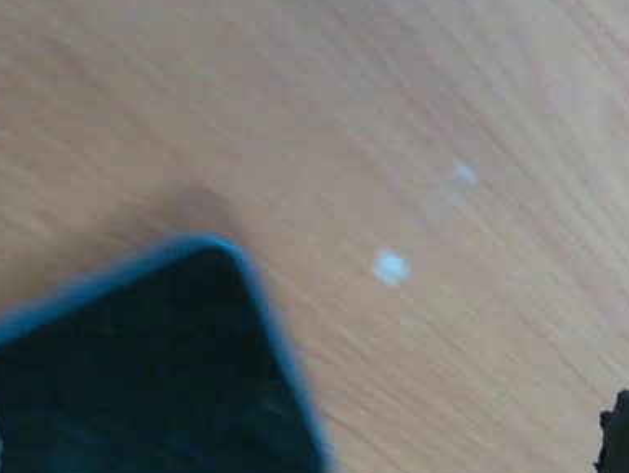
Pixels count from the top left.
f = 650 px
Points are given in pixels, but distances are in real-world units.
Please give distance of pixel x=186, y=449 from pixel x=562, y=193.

Approximately 12.7 cm

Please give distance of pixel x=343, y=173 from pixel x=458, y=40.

Approximately 5.1 cm

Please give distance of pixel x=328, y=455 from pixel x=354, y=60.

Approximately 9.8 cm

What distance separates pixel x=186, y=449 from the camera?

Approximately 14.6 cm

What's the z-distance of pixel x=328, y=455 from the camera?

Approximately 16.4 cm

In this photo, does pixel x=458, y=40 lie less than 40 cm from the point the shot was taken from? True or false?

True

